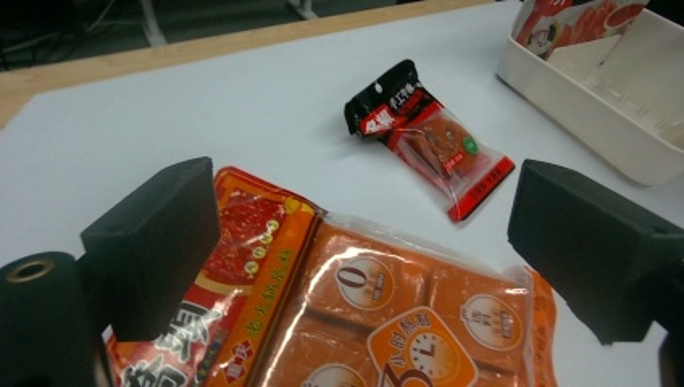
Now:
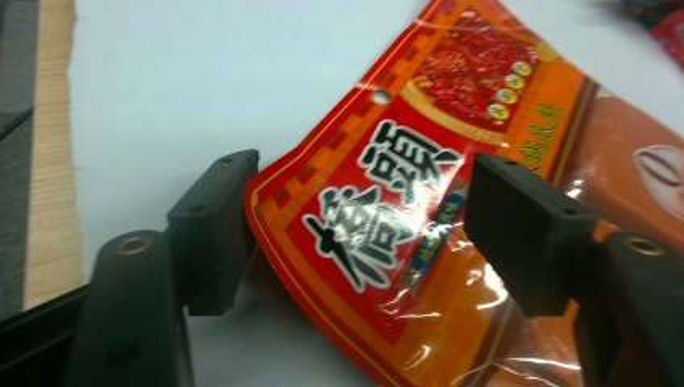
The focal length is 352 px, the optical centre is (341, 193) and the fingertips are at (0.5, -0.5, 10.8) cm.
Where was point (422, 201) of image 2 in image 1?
[193, 355]
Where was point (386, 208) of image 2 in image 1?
[167, 368]
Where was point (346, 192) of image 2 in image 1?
[139, 365]
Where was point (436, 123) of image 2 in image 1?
[207, 290]
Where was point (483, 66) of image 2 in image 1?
[244, 233]
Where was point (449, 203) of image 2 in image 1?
[210, 351]
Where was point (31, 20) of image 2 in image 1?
out of view
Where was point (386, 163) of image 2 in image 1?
[169, 333]
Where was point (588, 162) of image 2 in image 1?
[304, 288]
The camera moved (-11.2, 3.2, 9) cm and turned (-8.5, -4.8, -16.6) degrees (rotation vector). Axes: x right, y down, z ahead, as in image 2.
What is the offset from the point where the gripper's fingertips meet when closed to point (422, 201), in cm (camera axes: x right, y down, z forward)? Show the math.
Match in image 1: (193, 355)
Lens distortion: small
Corrected for the turn = (193, 355) rotated by (8.5, 4.8, 16.6) degrees = (203, 252)
Parallax in x = 203 − 422 = -219 px
Pixels from centre = 203 − 341 = -138 px
Depth = (focal length × move right − pixels from centre × move ahead) / parallax = (352 × (-11.2) − (-138) × 9) / (-219) = (-3942.4 − (-1242)) / (-219) = -2700.4 / (-219) = 12.3 cm
Right of the camera = (x − centre x) × depth / focal length = (422 − 341) × 12.3 / 352 = 2.8 cm
Down from the camera = (y − centre y) × depth / focal length = (201 − 193) × 12.3 / 352 = 0.3 cm
Offset = (right, down, depth) − fingertips = (2.8, 0.3, 12.3) − (0.5, -0.5, 10.8) = (2.3, 0.8, 1.5) cm
Between the fingers? maybe
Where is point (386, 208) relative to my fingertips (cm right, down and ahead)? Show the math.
Match in image 1: (167, 368)
Lens distortion: small
Corrected for the turn = (167, 368) rotated by (8.5, 4.8, 16.6) degrees = (178, 255)
Parallax in x = 178 − 386 = -208 px
Pixels from centre = 178 − 341 = -163 px
Depth = (focal length × move right − pixels from centre × move ahead) / parallax = (352 × (-11.2) − (-163) × 9) / (-208) = (-3942.4 − (-1467)) / (-208) = -2475.4 / (-208) = 11.9 cm
Right of the camera = (x − centre x) × depth / focal length = (386 − 341) × 11.9 / 352 = 1.5 cm
Down from the camera = (y − centre y) × depth / focal length = (208 − 193) × 11.9 / 352 = 0.5 cm
Offset = (right, down, depth) − fingertips = (1.5, 0.5, 11.9) − (0.5, -0.5, 10.8) = (1.0, 1.0, 1.1) cm
Between the fingers? maybe
